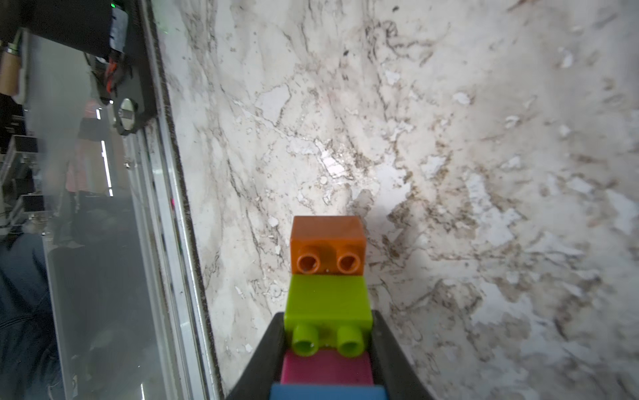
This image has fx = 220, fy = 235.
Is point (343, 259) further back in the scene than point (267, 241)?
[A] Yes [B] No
B

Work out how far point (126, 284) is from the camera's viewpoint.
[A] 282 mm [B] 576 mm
A

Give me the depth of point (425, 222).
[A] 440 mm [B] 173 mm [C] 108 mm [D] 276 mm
C

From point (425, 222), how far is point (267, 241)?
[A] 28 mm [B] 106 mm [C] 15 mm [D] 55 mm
B

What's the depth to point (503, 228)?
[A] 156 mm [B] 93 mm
B

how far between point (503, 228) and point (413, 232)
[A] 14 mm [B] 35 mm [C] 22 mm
B

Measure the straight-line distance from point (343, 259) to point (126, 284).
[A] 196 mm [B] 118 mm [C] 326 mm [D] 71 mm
C

